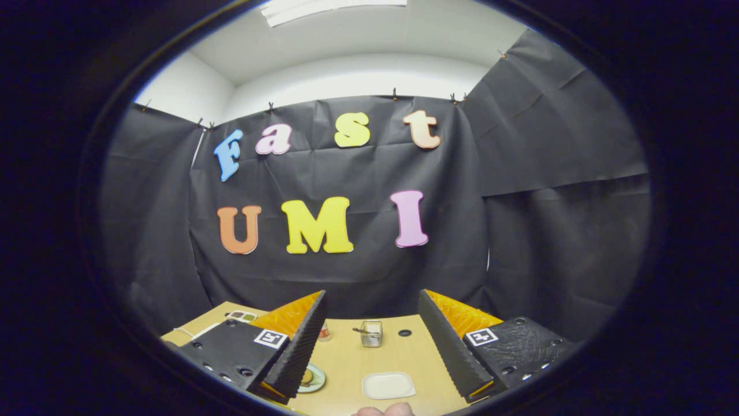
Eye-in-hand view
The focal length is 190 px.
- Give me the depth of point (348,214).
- approx. 91.4 cm
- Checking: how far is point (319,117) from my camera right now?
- approx. 92.5 cm
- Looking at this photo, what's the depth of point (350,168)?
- approx. 92.5 cm
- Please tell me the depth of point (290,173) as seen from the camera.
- approx. 89.8 cm
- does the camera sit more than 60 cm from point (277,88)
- yes
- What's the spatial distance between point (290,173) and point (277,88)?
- approx. 86.4 cm
